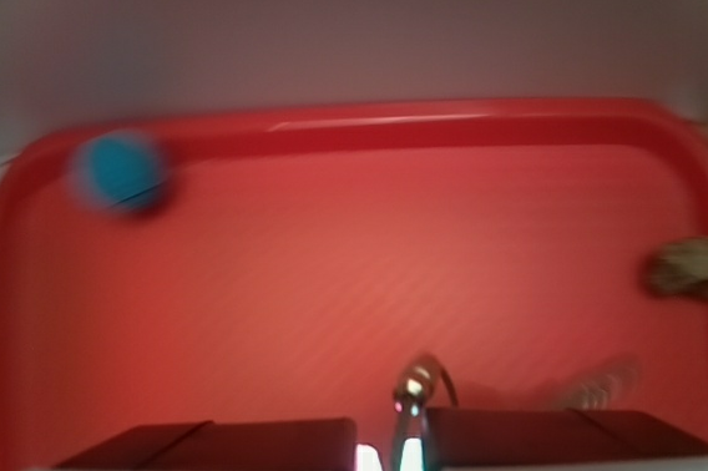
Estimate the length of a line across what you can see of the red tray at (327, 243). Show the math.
True size ≈ 17.3 cm
Opposite edges: (340, 109), (377, 445)
Size in the image = sqrt((377 - 340)^2 + (445 - 109)^2) = 338 px
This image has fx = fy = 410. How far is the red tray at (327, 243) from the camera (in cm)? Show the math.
Depth = focal length * true size / size in the image = 410 * 17.3 / 338 = 21.0 cm
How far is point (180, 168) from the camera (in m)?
0.223
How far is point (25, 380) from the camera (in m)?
0.214
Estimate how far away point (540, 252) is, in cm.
21.3
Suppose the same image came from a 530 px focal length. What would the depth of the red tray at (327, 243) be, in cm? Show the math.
Depth = focal length * true size / size in the image = 530 * 17.3 / 338 = 27.1 cm
